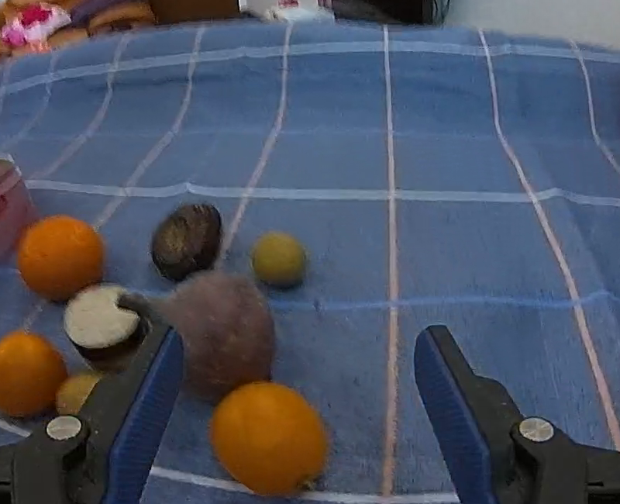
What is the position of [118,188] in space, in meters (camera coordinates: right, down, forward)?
(-0.132, -0.042, 0.309)

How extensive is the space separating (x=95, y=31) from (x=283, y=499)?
3.364 m

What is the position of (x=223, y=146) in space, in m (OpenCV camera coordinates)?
(-0.065, -0.079, 0.349)

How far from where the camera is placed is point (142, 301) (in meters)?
0.169

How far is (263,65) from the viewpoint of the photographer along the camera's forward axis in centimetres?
39.4

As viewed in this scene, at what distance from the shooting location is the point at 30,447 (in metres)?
0.065

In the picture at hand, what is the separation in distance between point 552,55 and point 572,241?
0.213 metres

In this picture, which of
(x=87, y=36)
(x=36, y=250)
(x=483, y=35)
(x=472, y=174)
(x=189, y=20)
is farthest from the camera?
(x=189, y=20)

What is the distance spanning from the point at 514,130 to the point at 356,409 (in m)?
0.276

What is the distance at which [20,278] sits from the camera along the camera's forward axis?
23.9 centimetres

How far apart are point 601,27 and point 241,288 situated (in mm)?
1240

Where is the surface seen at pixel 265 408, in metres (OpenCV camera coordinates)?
(-0.014, 0.049, 0.144)

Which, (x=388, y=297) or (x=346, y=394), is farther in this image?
(x=388, y=297)

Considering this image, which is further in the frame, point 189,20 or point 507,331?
point 189,20

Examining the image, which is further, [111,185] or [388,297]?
[111,185]

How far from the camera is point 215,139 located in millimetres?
360

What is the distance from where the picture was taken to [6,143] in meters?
0.394

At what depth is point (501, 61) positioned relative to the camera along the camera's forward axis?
1.171ft

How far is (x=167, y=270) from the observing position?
0.753 feet

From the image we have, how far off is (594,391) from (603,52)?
335 mm

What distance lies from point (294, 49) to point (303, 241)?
219 millimetres

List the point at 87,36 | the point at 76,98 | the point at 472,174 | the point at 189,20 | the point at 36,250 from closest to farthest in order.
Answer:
the point at 36,250
the point at 472,174
the point at 76,98
the point at 87,36
the point at 189,20

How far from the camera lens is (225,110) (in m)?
0.387
